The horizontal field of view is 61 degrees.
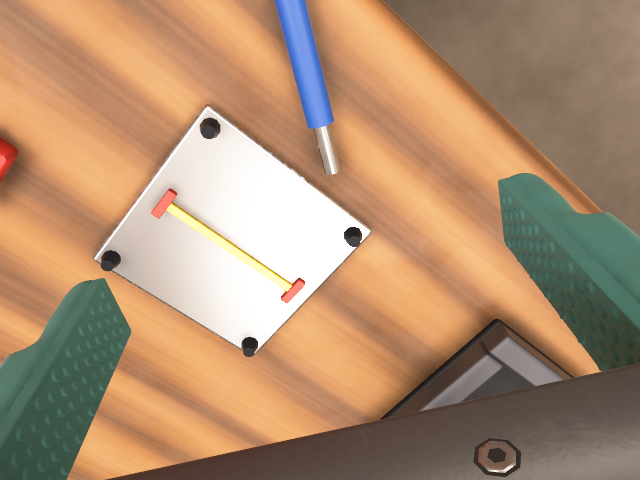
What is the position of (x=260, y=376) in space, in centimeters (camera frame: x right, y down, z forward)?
(-4.4, 10.2, 40.3)

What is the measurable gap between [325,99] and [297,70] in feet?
0.072

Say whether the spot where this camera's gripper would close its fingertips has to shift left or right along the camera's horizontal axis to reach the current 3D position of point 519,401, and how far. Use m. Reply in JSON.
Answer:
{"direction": "right", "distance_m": 0.027}

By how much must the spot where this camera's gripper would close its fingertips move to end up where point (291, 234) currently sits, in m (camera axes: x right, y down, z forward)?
(-0.014, -0.009, 0.192)

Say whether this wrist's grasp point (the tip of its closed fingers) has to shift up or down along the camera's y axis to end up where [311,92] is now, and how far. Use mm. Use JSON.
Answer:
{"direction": "up", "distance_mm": 86}

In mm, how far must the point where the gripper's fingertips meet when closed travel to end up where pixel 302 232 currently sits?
192

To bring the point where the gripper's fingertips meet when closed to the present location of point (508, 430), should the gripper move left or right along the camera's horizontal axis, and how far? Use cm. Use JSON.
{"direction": "right", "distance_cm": 2.5}

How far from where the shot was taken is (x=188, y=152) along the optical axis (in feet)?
1.043

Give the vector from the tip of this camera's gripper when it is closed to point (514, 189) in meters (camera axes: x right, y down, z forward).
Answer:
(0.053, -0.018, -0.017)

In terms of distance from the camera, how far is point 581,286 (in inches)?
4.06

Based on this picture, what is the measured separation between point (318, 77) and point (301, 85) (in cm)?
1.0

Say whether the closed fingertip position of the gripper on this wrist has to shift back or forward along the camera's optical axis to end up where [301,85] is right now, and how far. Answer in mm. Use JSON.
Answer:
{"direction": "forward", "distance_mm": 143}

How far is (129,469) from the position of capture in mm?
441

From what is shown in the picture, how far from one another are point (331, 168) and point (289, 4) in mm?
92

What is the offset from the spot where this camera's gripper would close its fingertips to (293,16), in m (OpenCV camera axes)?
(-0.009, -0.120, 0.125)

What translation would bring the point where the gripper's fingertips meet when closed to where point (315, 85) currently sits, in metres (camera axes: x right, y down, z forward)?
(0.002, -0.090, 0.142)

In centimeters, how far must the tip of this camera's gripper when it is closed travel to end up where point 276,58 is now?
18.5

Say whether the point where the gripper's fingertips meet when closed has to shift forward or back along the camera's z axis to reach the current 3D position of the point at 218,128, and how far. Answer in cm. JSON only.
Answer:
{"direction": "forward", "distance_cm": 15.5}

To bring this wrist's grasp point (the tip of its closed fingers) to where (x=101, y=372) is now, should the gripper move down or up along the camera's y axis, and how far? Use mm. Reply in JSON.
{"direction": "down", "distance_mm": 28}

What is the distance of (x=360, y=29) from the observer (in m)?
0.297
